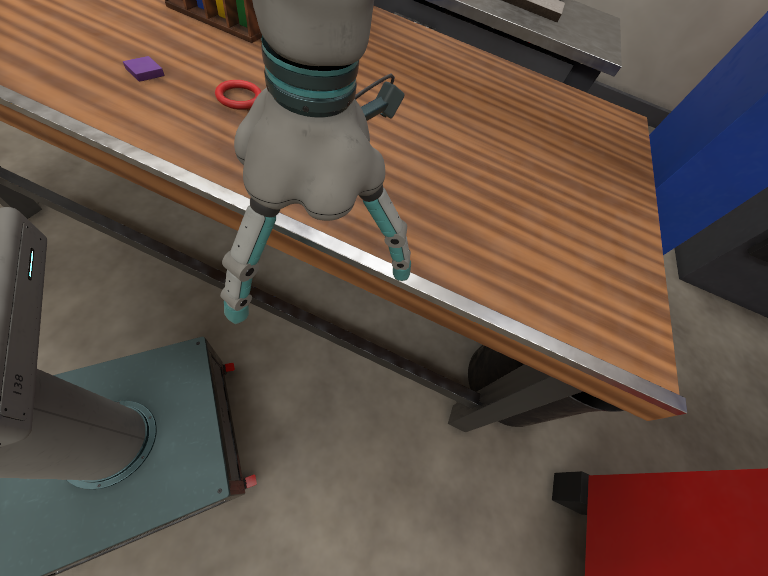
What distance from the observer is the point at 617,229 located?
31.36 inches

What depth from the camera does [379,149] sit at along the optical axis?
78.5 cm

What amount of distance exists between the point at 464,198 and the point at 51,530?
1207mm

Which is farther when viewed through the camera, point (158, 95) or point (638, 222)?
point (638, 222)

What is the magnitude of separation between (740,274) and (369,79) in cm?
233.1

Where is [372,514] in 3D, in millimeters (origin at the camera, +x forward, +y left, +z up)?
(1117, 39, -776)

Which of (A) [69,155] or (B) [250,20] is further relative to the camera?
(A) [69,155]

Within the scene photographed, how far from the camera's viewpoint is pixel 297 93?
0.198 meters

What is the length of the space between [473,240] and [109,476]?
1.027 metres

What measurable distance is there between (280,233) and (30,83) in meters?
0.638

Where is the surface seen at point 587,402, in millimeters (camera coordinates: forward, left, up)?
(1178, -736, -414)

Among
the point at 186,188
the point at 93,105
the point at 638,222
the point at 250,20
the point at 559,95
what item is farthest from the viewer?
the point at 559,95

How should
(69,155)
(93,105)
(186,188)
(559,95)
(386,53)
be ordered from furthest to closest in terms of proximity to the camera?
(69,155) > (559,95) > (386,53) > (93,105) > (186,188)

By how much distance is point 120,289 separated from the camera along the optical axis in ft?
4.441

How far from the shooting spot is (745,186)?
42.36 inches

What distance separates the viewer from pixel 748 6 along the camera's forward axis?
2.377m

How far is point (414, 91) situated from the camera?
0.954 m

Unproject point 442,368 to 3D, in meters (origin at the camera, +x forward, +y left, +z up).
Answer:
(1.437, -0.258, -0.355)

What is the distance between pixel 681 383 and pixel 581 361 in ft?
5.248

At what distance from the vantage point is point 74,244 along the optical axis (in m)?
1.417

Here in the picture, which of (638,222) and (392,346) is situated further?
(392,346)

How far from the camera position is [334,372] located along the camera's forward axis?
1341mm

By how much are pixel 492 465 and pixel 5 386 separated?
4.485 feet
